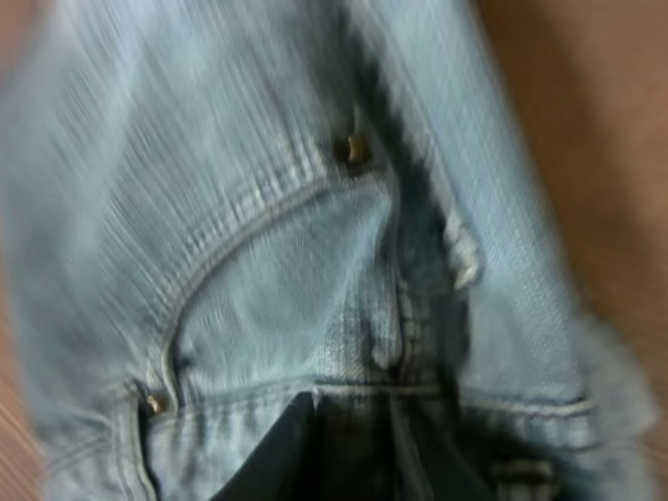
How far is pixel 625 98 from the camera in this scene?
0.357 ft

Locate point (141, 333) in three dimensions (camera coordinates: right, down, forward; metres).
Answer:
(-0.088, 0.038, 0.211)

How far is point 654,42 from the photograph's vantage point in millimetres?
105

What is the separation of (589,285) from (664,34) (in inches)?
2.54

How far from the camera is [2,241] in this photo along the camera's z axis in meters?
0.28

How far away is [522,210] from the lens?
0.12 metres

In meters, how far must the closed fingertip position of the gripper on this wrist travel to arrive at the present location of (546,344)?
0.05

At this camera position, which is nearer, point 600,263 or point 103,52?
point 600,263

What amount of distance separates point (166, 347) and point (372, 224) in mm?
118

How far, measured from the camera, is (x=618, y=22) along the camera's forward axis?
10.9 cm

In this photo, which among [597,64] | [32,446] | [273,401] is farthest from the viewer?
[32,446]

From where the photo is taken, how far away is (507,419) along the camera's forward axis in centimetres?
11.6

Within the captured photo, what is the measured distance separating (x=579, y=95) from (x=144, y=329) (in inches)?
7.65

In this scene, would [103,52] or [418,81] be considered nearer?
[418,81]

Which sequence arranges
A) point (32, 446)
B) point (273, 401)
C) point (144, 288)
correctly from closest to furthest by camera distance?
point (273, 401) → point (144, 288) → point (32, 446)

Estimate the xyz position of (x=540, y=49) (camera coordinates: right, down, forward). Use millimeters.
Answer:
(57, -55, 119)

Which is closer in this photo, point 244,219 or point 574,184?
point 574,184

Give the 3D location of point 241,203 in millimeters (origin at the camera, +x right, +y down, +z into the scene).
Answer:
(-35, -18, 173)

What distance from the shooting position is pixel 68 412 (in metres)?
0.25

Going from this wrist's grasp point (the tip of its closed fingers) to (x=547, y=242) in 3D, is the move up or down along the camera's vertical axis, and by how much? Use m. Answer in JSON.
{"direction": "up", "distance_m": 0.036}

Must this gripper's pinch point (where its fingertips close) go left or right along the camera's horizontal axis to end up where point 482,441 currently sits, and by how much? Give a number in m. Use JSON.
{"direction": "right", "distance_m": 0.034}

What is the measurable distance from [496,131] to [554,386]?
0.07 metres

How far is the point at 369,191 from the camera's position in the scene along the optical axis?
139 millimetres

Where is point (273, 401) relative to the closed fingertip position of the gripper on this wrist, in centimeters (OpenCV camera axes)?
(-2.8, 2.0, 7.1)

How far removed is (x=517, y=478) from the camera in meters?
0.12

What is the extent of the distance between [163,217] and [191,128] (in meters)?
0.04

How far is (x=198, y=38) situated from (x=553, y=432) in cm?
18.6
